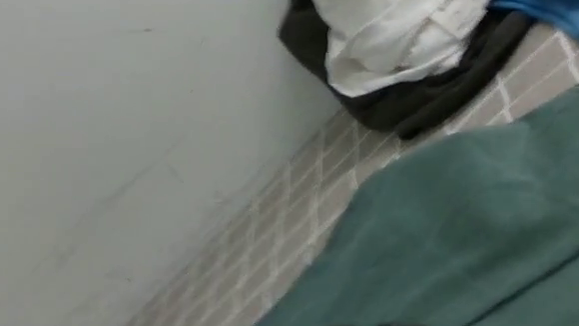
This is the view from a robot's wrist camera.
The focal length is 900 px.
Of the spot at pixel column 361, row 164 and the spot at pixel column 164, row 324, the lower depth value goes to the spot at pixel column 361, row 164.
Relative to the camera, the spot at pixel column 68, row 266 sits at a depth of 38 inches.
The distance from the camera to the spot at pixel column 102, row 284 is 38 inches.
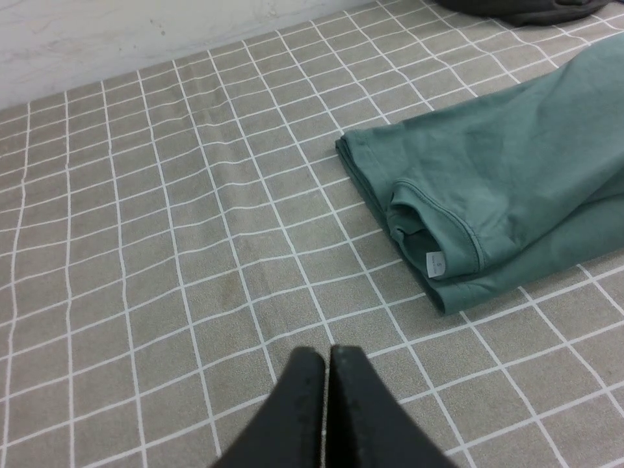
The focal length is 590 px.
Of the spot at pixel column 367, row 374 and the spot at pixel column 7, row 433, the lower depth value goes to the spot at pixel column 367, row 374.
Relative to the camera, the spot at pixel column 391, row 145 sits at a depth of 22 inches.
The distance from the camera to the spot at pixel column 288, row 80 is 27 inches.
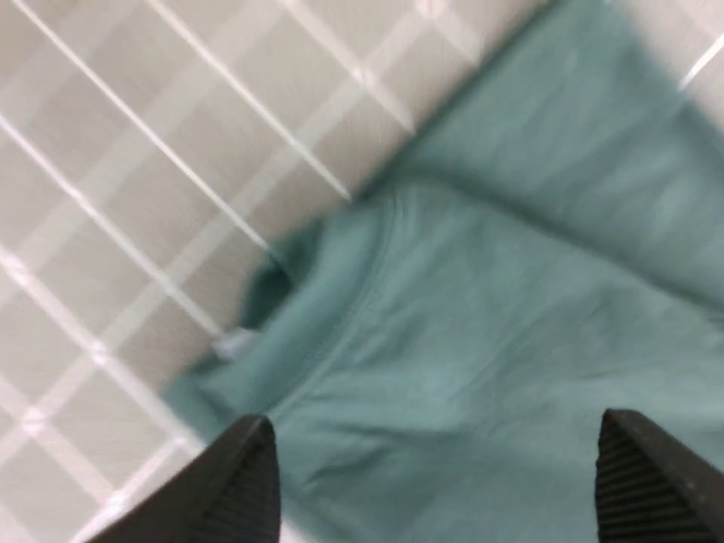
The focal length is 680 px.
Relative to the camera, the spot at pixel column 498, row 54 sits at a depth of 11 inches.
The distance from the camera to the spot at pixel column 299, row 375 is 11 inches.
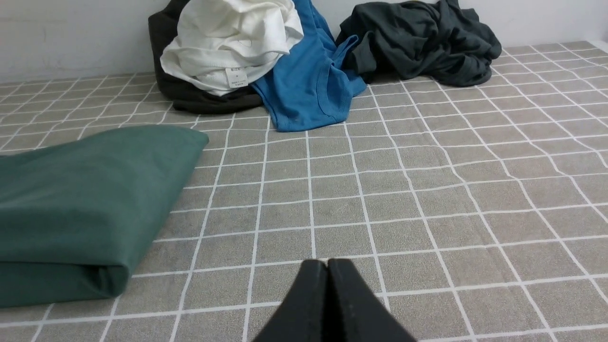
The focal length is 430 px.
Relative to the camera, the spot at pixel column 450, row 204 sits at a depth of 15 inches.
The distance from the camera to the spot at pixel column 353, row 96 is 24 inches.
